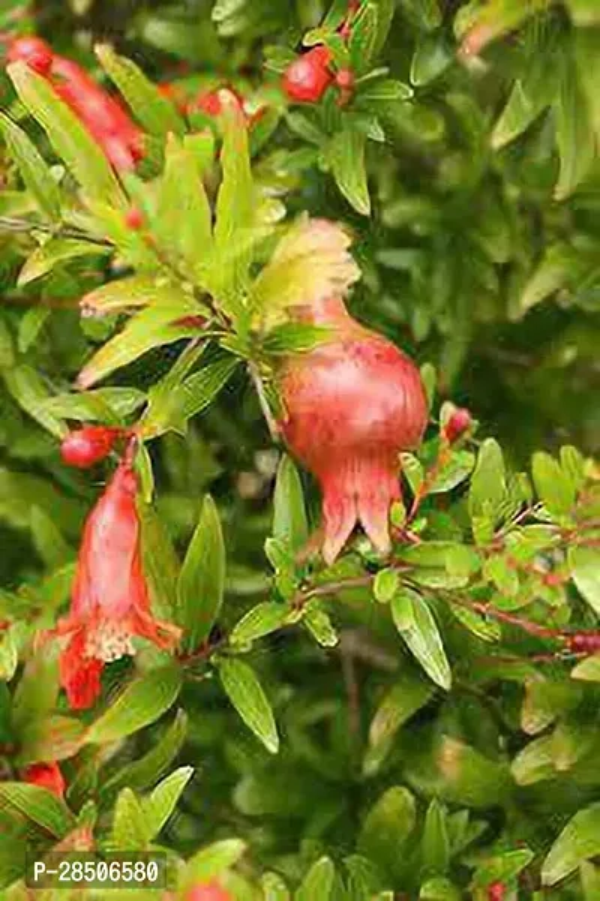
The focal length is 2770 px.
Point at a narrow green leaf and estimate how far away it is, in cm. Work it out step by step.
Pixel: (201, 577)
Opposite edges: (192, 649), (212, 498)
Size in the image = sqrt((212 - 192)^2 + (649 - 498)^2) = 152 px
Actual size ≈ 3.7 cm
Depth = focal length * actual size / size in the image = 2770 * 3.7 / 152 = 67.4 cm
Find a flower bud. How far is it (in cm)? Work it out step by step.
Pixel: (89, 446)
Opposite edges: (62, 456), (122, 431)
Size in the image = sqrt((122 - 62)^2 + (456 - 431)^2) = 65 px
Actual size ≈ 1.5 cm
Depth = focal length * actual size / size in the image = 2770 * 1.5 / 65 = 63.9 cm
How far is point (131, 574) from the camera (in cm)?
64.7
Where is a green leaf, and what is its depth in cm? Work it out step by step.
Pixel: (233, 212)
Opposite edges: (231, 308), (236, 108)
Size in the image = sqrt((236 - 231)^2 + (308 - 108)^2) = 200 px
Actual size ≈ 4.5 cm
Depth = focal length * actual size / size in the image = 2770 * 4.5 / 200 = 62.3 cm
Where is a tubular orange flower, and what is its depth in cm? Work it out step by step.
Pixel: (107, 592)
Opposite edges: (92, 703), (128, 460)
Size in the image = sqrt((128 - 92)^2 + (703 - 460)^2) = 246 px
Actual size ≈ 5.7 cm
Depth = focal length * actual size / size in the image = 2770 * 5.7 / 246 = 64.2 cm
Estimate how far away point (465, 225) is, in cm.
77.2
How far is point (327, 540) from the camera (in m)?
0.662
